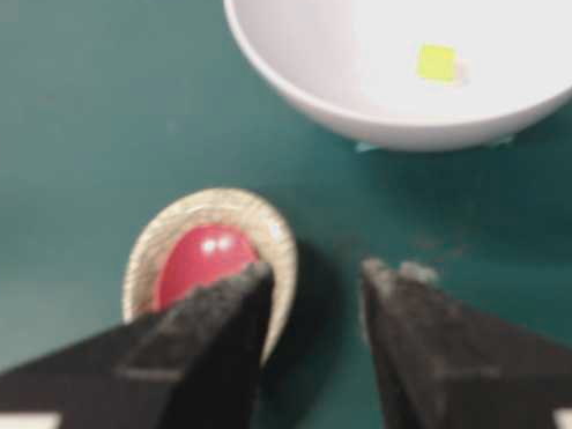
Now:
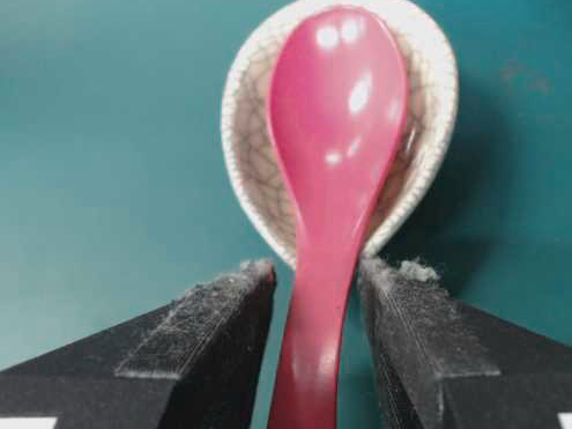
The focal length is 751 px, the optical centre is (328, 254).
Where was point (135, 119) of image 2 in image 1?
[64, 267]
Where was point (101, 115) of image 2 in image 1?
[36, 262]
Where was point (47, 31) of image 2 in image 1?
out of view
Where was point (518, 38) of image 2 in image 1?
[358, 213]
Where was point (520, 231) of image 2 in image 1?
[346, 372]
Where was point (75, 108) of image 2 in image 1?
[16, 255]
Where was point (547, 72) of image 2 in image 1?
[376, 242]
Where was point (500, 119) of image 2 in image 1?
[339, 280]
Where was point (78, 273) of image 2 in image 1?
hidden
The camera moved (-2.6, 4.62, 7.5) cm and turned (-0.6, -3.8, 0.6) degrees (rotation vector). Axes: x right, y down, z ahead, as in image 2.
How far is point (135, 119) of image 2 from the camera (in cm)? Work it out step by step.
Same point in image 1: (64, 267)
Lens distortion: small
Without the rotation = (64, 267) rotated by (0.6, 3.8, -0.6) degrees = (119, 261)
Parallax in y = 261 - 119 = 142 px
Pixels from centre = 261 - 254 = 7 px
Depth = (focal length * move down - pixels from centre * move ahead) / parallax = (751 * 4.62 - 7 * 7.5) / 142 = (3469.62 - 52.5) / 142 = 3417.12 / 142 = 24.1 cm
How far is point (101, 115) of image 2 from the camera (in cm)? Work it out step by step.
Same point in image 1: (36, 262)
Lens distortion: small
Without the rotation = (36, 262) rotated by (0.6, 3.8, -0.6) degrees = (92, 257)
Parallax in y = 257 - 115 = 142 px
Pixels from centre = 257 - 254 = 3 px
Depth = (focal length * move down - pixels from centre * move ahead) / parallax = (751 * 4.62 - 3 * 7.5) / 142 = (3469.62 - 22.5) / 142 = 3447.12 / 142 = 24.3 cm
